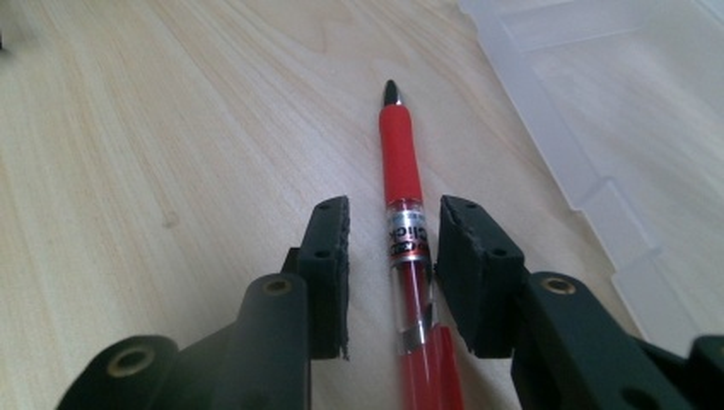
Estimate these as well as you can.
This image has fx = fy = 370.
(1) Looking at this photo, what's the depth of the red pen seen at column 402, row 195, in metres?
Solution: 0.114
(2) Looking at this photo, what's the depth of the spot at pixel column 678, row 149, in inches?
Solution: 5.0
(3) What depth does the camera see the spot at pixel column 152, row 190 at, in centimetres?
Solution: 13.1
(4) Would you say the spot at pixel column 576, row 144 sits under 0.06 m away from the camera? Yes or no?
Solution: no
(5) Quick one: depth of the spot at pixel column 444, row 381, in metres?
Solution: 0.083
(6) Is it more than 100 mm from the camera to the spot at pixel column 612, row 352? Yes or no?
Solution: no
